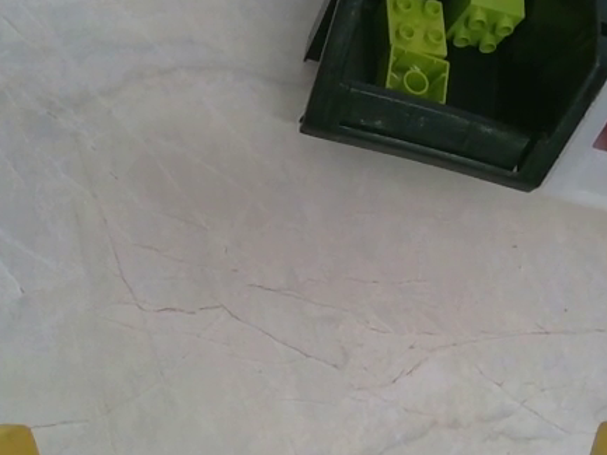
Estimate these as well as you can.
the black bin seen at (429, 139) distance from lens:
0.251 m.
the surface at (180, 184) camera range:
0.254 m.
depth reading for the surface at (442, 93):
0.274 m.
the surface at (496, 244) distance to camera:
0.286 m.
